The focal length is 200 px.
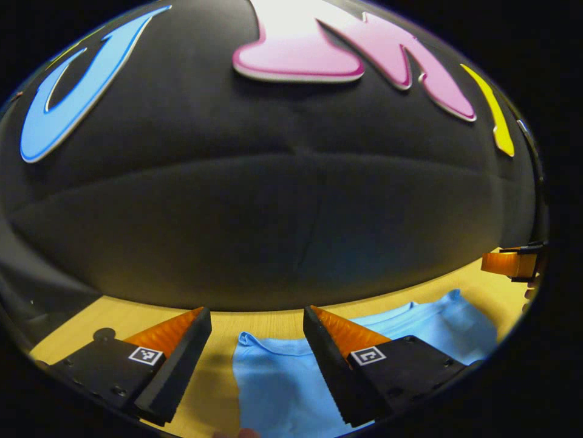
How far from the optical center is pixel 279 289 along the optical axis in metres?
0.234

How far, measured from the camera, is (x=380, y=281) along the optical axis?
0.834 ft

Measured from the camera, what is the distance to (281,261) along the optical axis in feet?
0.679

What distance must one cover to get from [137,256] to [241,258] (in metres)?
0.136

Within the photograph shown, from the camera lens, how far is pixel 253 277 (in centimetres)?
21.7

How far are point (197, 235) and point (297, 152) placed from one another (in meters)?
0.130

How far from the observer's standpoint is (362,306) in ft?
0.884

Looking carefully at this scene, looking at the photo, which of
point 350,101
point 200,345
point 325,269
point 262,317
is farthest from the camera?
point 262,317

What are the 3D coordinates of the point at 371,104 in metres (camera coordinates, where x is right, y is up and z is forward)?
(0.081, 0.119, 0.141)

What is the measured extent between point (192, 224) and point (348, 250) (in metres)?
0.168

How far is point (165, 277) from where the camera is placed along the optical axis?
0.204m

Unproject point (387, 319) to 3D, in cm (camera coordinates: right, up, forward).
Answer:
(14.7, -16.1, 22.3)

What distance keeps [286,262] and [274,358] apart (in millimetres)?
146

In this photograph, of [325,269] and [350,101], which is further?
[325,269]

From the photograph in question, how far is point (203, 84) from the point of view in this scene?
11.2cm

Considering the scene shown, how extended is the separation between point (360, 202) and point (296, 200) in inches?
2.49

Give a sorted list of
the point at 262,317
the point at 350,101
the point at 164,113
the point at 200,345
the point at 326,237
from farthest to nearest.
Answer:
the point at 262,317 → the point at 326,237 → the point at 350,101 → the point at 164,113 → the point at 200,345

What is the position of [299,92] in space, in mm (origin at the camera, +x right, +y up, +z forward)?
(12, 119, 130)

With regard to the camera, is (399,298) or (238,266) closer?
(238,266)

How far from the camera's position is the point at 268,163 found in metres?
0.152

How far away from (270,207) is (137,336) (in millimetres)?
153

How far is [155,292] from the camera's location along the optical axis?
0.737 feet

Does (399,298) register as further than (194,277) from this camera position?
Yes
